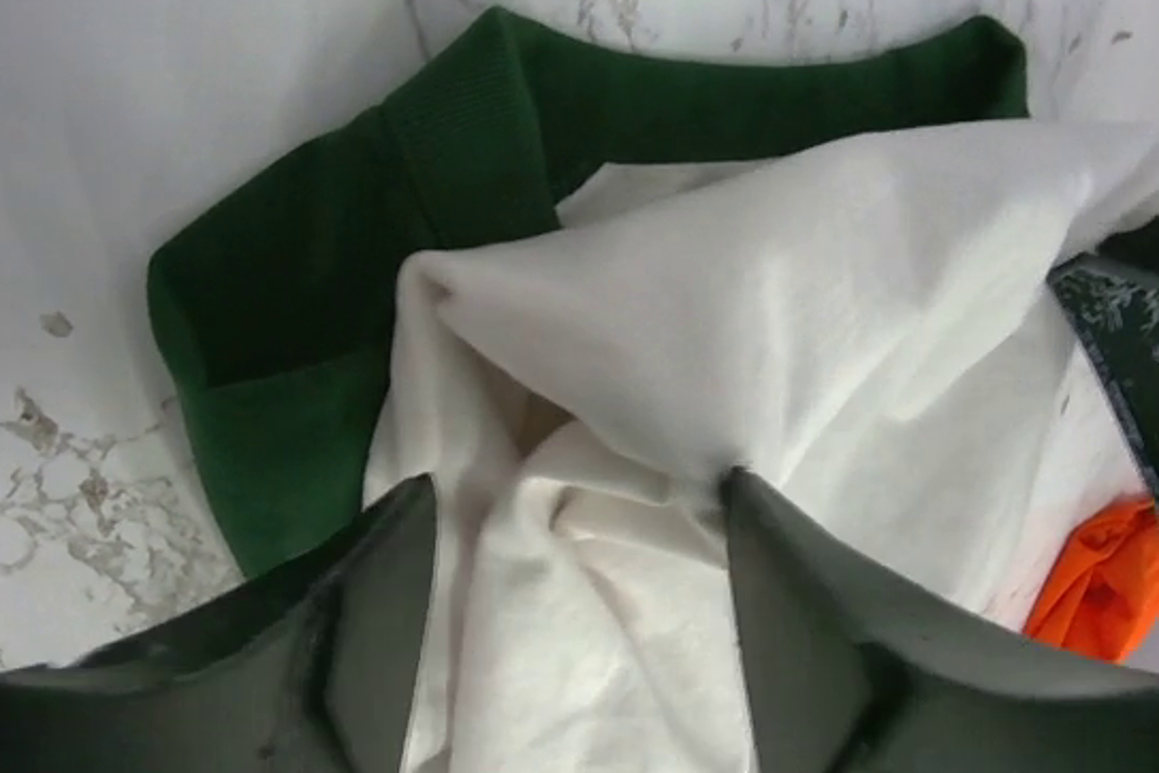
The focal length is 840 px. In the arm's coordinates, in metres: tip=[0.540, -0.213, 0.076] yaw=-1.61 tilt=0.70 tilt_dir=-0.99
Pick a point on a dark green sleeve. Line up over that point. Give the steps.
Dark green sleeve: pixel (272, 293)
Spot straight below the gripper: (553, 466)
Error right in the image ≈ -0.035 m
Error up in the image ≈ 0.028 m
Image right, in the arm's axes = (cos(yaw), sin(yaw)) = (cos(-1.61), sin(-1.61)) = (-0.039, -0.999)
Image up, in the arm's axes = (-sin(yaw), cos(yaw)) = (0.999, -0.039)
Move = error right × image right + error up × image up = -0.035 × (-0.039, -0.999) + 0.028 × (0.999, -0.039) = (0.029, 0.034) m
New position = tip + move = (0.540, -0.213) + (0.029, 0.034) = (0.569, -0.179) m
Distance to move = √(0.029² + 0.034²) = 0.045 m
Lined up before the move (within 0.02 m)? 0.045 ≥ 0.02, so no
